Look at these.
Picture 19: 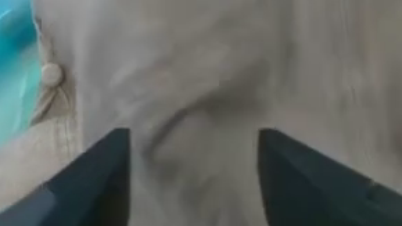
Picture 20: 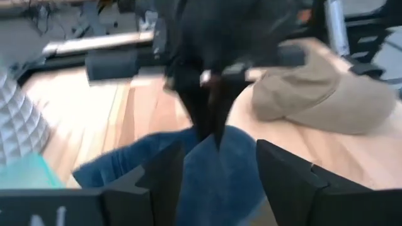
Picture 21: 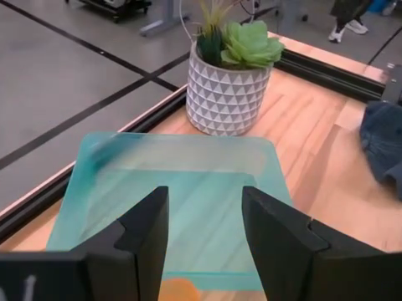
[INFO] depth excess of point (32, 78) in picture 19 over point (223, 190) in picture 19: 23 centimeters
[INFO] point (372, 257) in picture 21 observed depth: 4 centimeters
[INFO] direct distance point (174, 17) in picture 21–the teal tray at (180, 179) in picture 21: 296 centimeters
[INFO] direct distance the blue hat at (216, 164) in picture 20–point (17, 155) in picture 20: 29 centimeters
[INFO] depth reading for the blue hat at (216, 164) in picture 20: 18 centimeters
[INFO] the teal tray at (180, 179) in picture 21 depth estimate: 40 centimeters
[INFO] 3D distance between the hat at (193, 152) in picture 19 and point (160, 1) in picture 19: 4 centimeters
